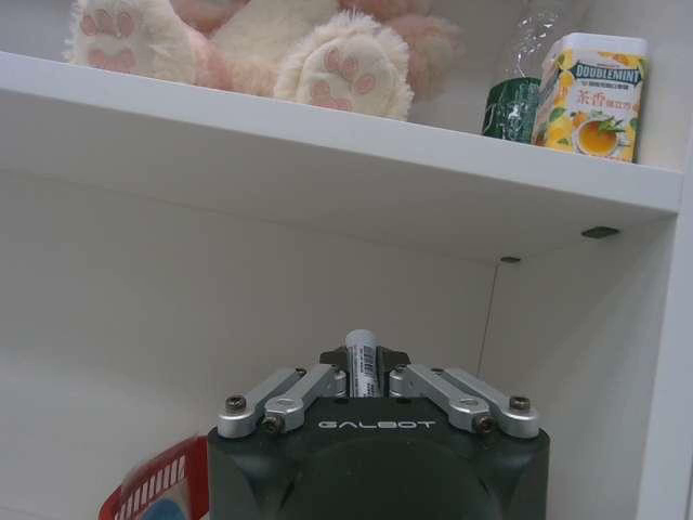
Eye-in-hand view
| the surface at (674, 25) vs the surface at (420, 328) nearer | surface at (674, 25) |
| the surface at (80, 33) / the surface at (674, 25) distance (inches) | 11.7 |
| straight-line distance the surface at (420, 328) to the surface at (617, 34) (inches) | 10.7 |
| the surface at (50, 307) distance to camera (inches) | 16.9 |
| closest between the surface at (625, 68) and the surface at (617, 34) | surface at (625, 68) |
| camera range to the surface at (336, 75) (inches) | 8.2 |
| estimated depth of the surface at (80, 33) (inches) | 8.5 |
